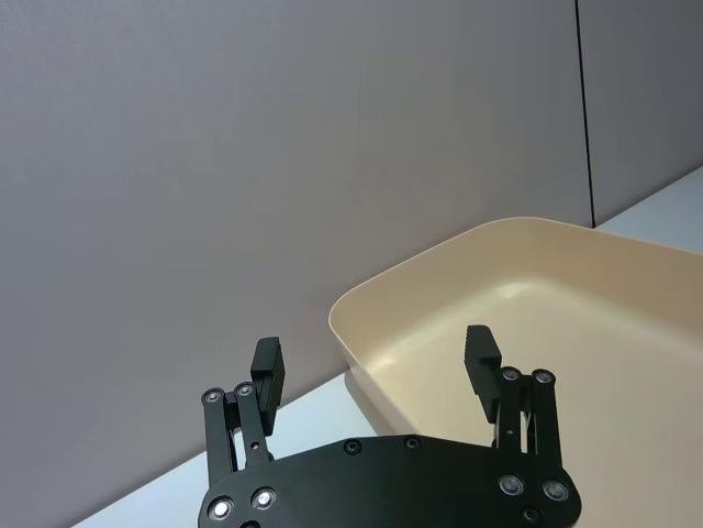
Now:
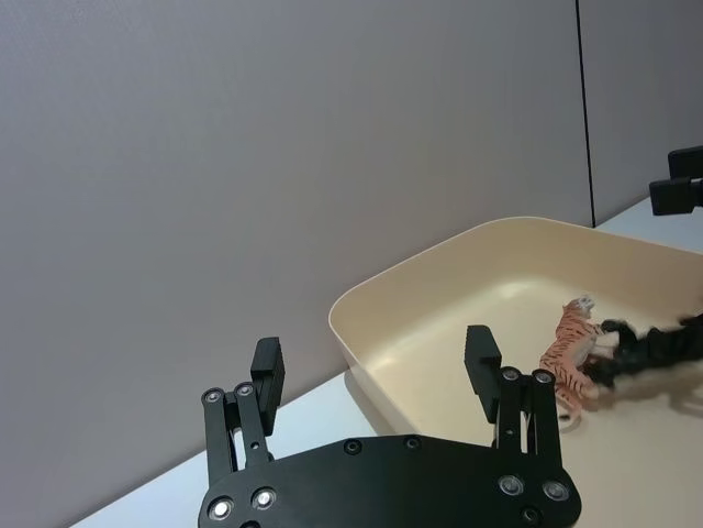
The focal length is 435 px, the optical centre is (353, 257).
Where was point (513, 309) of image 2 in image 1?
[513, 310]
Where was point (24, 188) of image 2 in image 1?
[26, 189]
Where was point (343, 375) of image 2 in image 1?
[343, 375]
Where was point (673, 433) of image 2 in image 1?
[672, 433]
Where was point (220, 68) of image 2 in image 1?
[220, 70]
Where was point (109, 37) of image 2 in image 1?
[110, 40]
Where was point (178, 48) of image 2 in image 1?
[179, 50]
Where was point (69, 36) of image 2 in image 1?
[71, 39]
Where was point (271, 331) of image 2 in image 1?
[272, 332]
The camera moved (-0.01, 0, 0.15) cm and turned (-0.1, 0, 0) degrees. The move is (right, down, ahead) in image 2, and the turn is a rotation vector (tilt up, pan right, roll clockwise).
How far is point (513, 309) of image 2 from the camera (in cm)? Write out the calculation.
In image 1: (513, 310)
Lens distortion: small
With the camera's turn undone = (513, 310) rotated by (0.1, 0, 0) degrees = (513, 309)
Parallax in x = 513 - 513 = 0 px, too small to triangulate
Depth ≈ 42.9 cm
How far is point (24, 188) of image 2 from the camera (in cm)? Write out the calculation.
In image 1: (26, 189)
Lens distortion: small
With the camera's turn undone = (26, 189) rotated by (0.1, 0, 0) degrees = (26, 188)
Parallax in x = 26 - 24 = 2 px, too small to triangulate
Depth ≈ 27.9 cm
